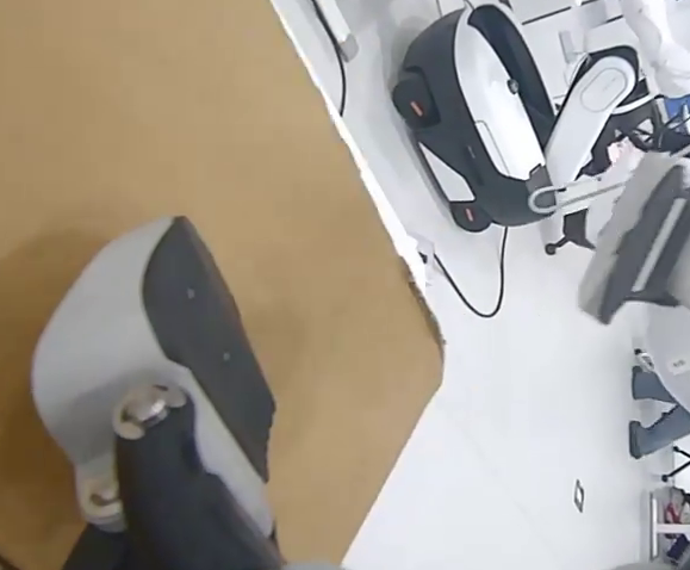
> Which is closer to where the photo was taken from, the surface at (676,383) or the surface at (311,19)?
surface at (676,383)
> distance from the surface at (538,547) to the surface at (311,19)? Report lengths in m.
2.08
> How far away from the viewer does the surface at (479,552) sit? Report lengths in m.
1.90
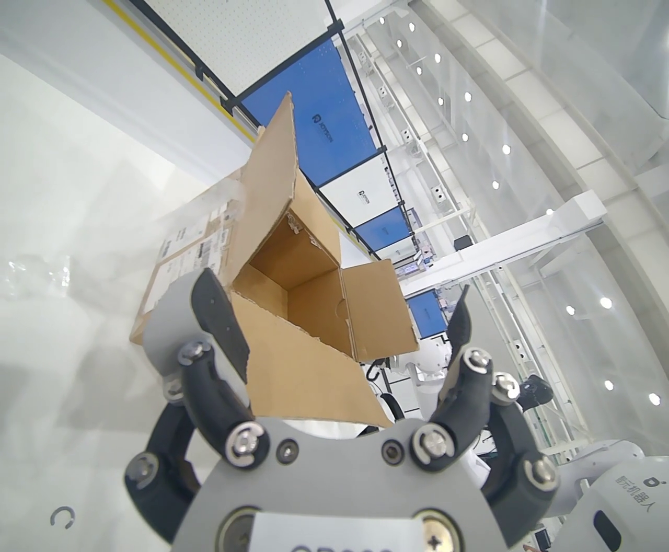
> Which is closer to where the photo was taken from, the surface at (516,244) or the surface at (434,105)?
surface at (516,244)
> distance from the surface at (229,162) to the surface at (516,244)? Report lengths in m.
5.27
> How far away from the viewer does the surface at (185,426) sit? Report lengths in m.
0.08
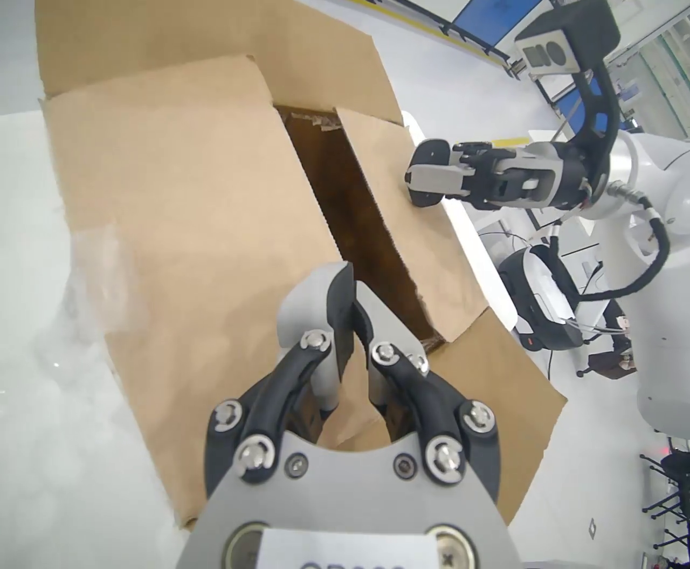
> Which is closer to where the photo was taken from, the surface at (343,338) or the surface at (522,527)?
surface at (343,338)
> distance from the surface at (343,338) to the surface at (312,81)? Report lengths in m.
0.24
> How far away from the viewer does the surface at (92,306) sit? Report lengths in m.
0.11
